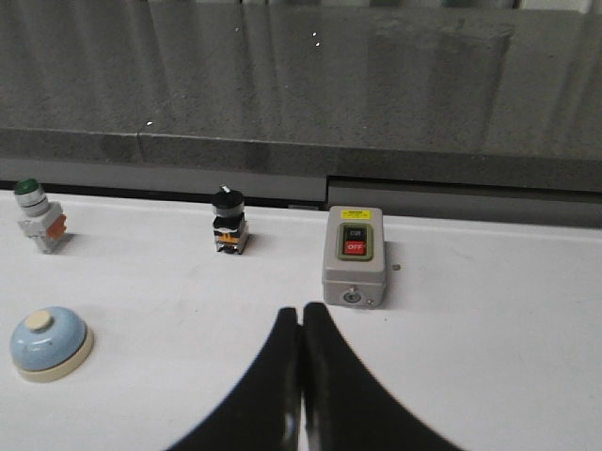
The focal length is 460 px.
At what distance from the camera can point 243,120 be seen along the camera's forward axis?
0.566 meters

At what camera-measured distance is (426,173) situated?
51.5cm

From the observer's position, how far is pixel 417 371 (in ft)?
1.285

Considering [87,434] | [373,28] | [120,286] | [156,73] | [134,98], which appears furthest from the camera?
[373,28]

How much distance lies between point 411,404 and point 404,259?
6.65 inches

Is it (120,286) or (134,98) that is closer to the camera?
(120,286)

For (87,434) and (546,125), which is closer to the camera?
(87,434)

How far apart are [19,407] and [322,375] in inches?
15.19

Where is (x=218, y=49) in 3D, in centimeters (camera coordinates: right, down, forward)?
(-13.4, -28.0, 78.7)

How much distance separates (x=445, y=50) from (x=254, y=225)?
46.8 centimetres

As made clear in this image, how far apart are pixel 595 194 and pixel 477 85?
217mm

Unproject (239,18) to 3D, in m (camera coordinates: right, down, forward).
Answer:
(-0.118, -0.396, 0.939)

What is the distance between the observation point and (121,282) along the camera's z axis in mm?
481

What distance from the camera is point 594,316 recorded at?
1.437 ft

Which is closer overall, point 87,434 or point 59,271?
point 87,434

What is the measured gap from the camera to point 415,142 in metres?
0.517

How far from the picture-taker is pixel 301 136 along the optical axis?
0.530 m

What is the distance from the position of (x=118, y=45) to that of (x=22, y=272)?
1.532 feet

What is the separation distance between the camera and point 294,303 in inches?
17.91

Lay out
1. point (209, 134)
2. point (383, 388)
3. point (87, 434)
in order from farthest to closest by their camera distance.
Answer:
point (209, 134), point (87, 434), point (383, 388)

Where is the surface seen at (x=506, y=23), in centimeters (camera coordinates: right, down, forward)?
(39.7, -36.3, 89.0)

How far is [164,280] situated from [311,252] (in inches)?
6.28

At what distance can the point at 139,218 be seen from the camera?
568 mm
